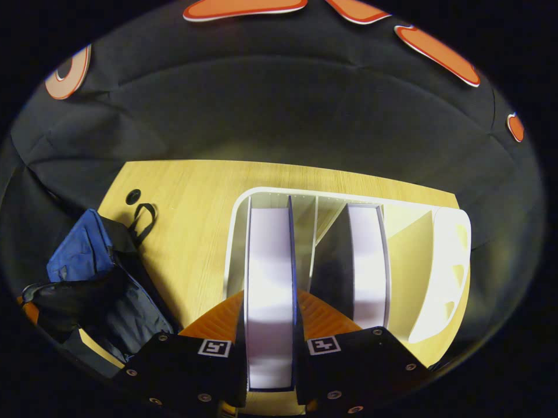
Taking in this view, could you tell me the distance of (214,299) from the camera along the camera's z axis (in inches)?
11.39

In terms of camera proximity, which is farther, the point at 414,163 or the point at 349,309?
the point at 414,163

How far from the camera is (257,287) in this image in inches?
3.88

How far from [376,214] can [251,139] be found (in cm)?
28.6

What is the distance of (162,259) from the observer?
1.045 ft

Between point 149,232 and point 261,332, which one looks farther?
point 149,232

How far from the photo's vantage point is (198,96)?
20.6 centimetres

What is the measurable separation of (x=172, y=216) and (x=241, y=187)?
0.584 ft

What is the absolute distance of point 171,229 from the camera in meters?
0.35

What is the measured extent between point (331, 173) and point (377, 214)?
32.6 centimetres

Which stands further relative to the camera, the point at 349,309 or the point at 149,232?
the point at 149,232

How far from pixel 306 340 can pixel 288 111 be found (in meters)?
0.29

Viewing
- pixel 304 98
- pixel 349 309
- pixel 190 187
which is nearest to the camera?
pixel 349 309

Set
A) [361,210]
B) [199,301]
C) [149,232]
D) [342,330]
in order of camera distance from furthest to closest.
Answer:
[149,232]
[199,301]
[361,210]
[342,330]

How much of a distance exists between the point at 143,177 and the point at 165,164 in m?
0.08

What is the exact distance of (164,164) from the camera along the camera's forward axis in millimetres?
446

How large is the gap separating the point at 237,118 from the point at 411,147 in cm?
31.8

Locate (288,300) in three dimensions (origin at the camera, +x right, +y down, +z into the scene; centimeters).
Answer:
(0.6, 5.9, 9.4)

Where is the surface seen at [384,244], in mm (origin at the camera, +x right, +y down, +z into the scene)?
(77, 28, 117)

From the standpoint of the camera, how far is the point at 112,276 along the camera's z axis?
8.18 inches

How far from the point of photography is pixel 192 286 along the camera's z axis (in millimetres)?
298

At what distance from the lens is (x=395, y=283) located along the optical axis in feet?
0.78

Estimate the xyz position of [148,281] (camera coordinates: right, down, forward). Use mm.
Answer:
(-249, 160, 266)
